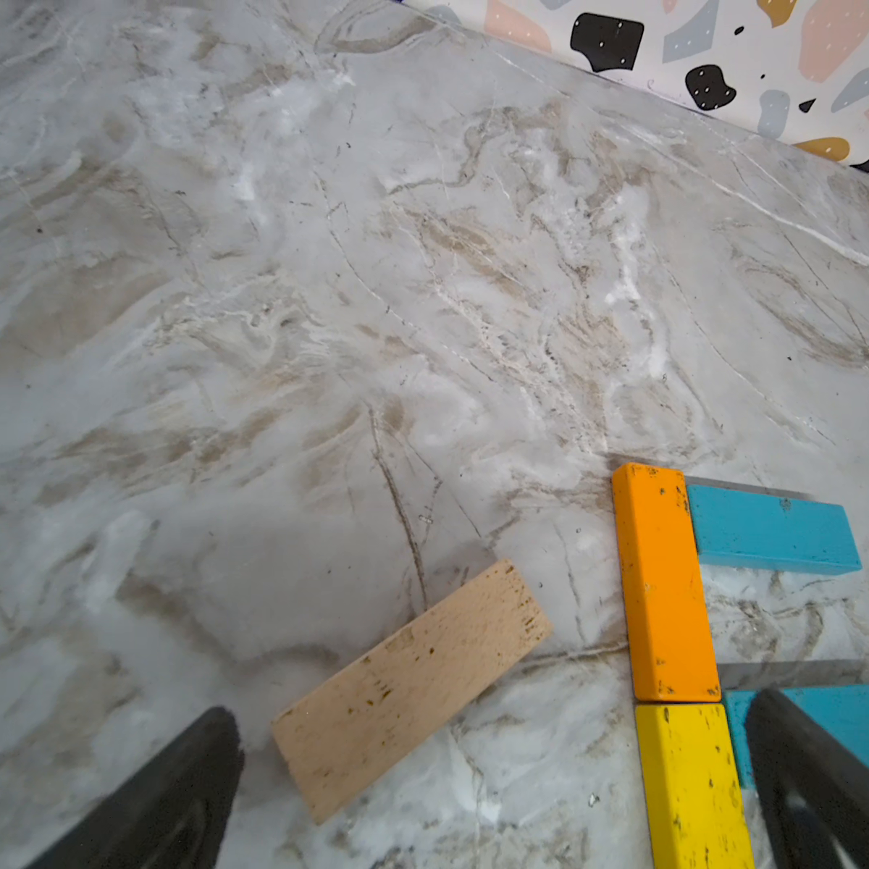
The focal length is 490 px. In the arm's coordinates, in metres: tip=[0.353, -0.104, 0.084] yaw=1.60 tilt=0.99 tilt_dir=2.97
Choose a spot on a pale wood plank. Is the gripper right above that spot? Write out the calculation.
Pale wood plank: pixel (412, 689)
Where the gripper would land: (415, 728)
Offset right in the image ≈ -0.002 m
Offset up in the image ≈ 0.010 m
Image right, in the arm's axes = (cos(yaw), sin(yaw)) = (cos(1.60), sin(1.60)) = (-0.029, 1.000)
Image up, in the arm's axes = (-sin(yaw), cos(yaw)) = (-1.000, -0.029)
Move = offset right · image right + offset up · image up = -0.002 · (-0.029, 1.000) + 0.010 · (-1.000, -0.029) = (-0.010, -0.002) m
Target = tip + move = (0.353, -0.104) + (-0.010, -0.002) = (0.343, -0.106) m
Distance to move = √((-0.010)² + (-0.002)²) = 0.010 m
Lined up (within 0.02 m)? 0.010 < 0.02, so yes
